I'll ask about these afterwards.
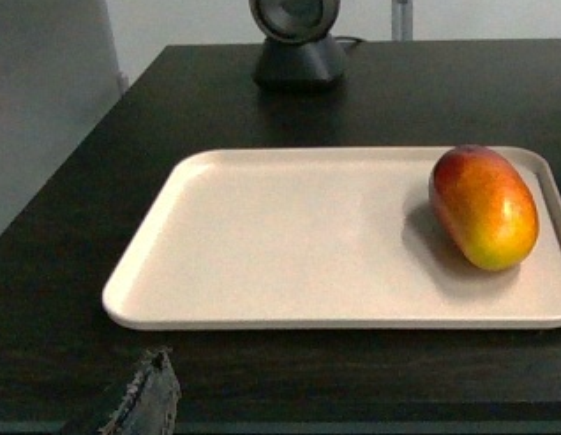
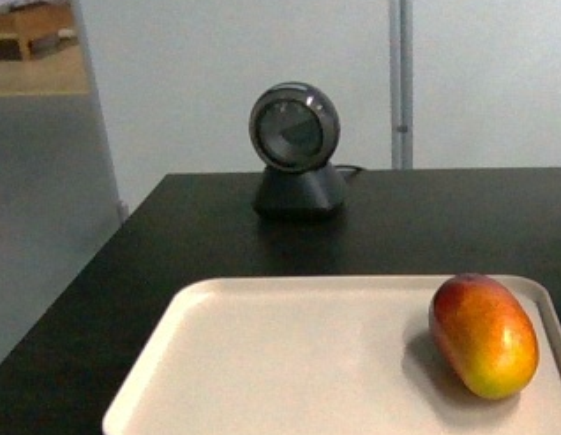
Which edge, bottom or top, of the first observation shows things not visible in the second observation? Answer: Bottom
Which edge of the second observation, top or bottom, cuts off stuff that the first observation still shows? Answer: Bottom
